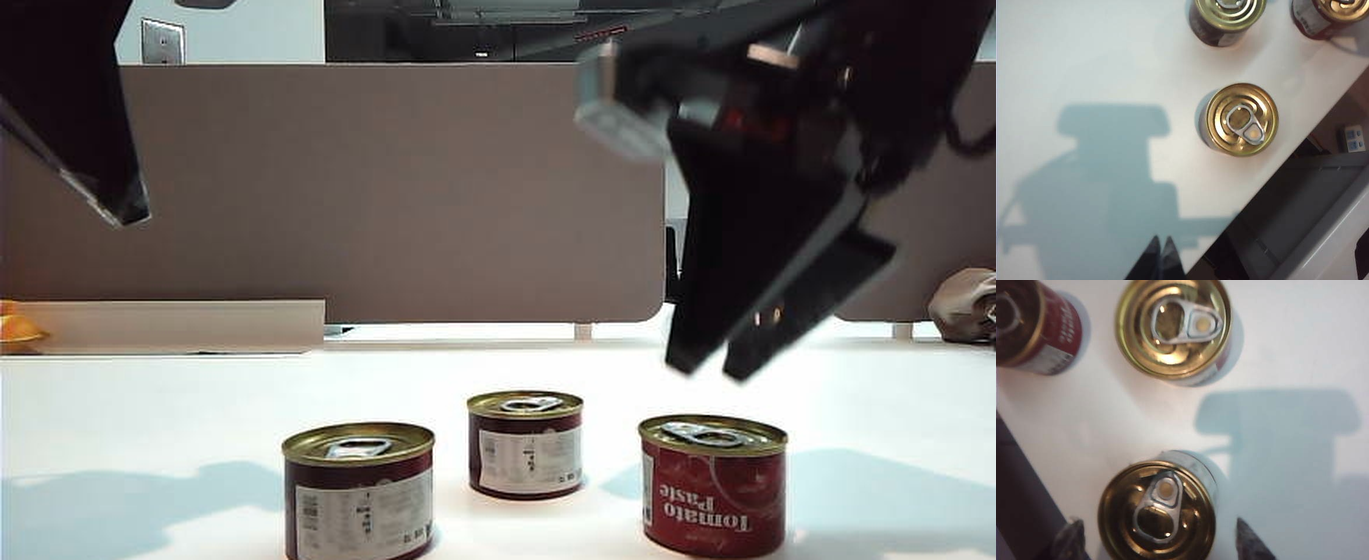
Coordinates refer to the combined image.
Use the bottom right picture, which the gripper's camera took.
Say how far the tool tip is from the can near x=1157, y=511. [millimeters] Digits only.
26
